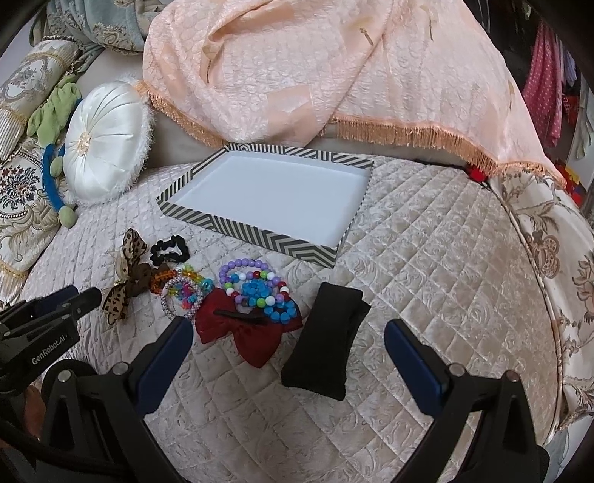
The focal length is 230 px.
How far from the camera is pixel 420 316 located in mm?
217

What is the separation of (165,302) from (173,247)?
10.5cm

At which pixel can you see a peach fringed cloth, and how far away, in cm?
(316,70), 37.6 cm

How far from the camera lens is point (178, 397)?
0.546 ft

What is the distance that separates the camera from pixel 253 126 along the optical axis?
44.1 cm

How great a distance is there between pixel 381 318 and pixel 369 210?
0.179m

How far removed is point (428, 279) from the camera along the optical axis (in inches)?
9.85

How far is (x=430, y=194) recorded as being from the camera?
36.6 cm

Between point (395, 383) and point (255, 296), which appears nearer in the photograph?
point (395, 383)

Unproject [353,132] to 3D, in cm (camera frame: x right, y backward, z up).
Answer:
(12.0, -44.0, 23.0)

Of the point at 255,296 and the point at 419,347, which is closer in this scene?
the point at 419,347

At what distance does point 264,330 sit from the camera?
20.5cm

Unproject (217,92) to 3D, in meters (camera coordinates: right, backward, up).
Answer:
(-0.184, -0.444, 0.359)

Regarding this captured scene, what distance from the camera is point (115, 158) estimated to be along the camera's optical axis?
16.37 inches

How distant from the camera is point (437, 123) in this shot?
369 mm

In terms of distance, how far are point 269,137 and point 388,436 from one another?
0.520 m

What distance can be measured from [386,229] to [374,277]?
3.45 inches

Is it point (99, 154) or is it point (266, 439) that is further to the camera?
point (99, 154)
